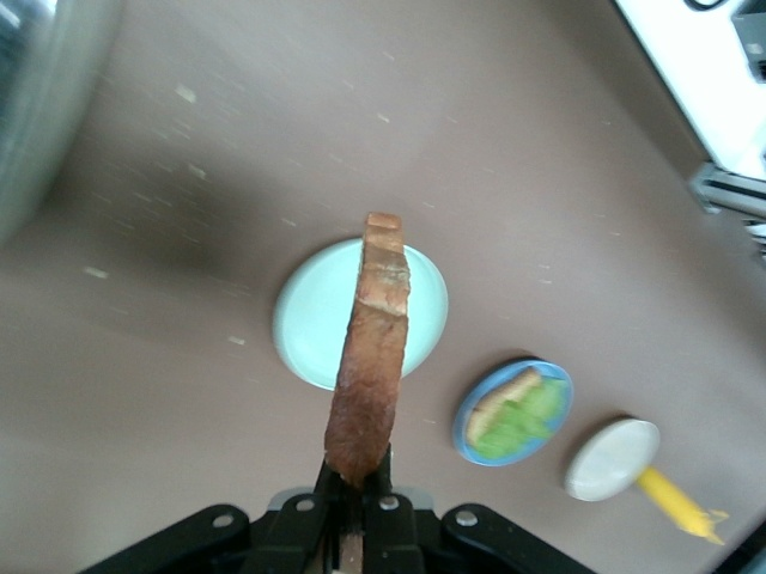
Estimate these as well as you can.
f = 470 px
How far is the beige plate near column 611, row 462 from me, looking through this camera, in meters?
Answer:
0.863 meters
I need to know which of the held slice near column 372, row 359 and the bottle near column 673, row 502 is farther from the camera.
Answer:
the bottle
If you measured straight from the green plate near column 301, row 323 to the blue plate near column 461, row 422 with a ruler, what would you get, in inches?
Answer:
12.0 inches
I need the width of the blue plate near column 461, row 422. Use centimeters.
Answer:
19.5 centimeters
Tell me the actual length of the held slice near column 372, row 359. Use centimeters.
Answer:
9.4 centimeters
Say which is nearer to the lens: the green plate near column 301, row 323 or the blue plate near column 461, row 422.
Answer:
the green plate
